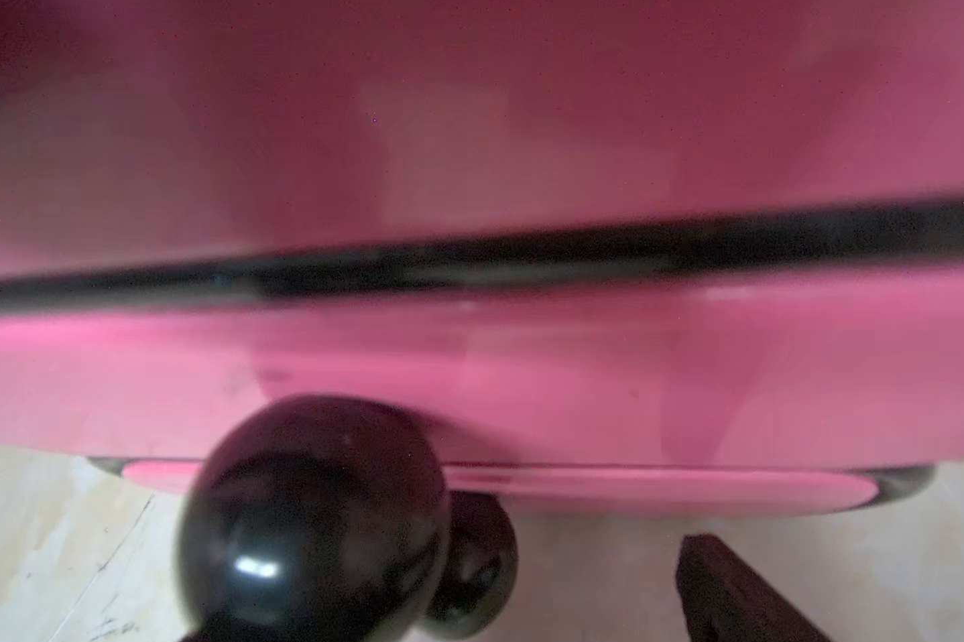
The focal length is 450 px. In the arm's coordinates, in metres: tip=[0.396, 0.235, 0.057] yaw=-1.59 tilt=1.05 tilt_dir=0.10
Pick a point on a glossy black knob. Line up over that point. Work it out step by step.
Glossy black knob: at (312, 549)
Spot straight below the gripper: (524, 591)
Gap right in the picture ≈ -0.009 m
Gap up in the picture ≈ -0.003 m
Picture right, in the arm's axes = (cos(yaw), sin(yaw)) = (cos(-1.59), sin(-1.59)) = (-0.019, -1.000)
Picture up, in the arm's axes = (-sin(yaw), cos(yaw)) = (1.000, -0.019)
Move = gap right * picture right + gap up * picture up = -0.009 * (-0.019, -1.000) + (-0.003) * (1.000, -0.019) = (-0.003, 0.009) m
Target = tip + move = (0.396, 0.235) + (-0.003, 0.009) = (0.393, 0.244) m
Length of the move = sqrt((-0.003)^2 + 0.009^2) = 0.009 m
Already lined up (within 0.02 m)? 0.009 < 0.02, so yes
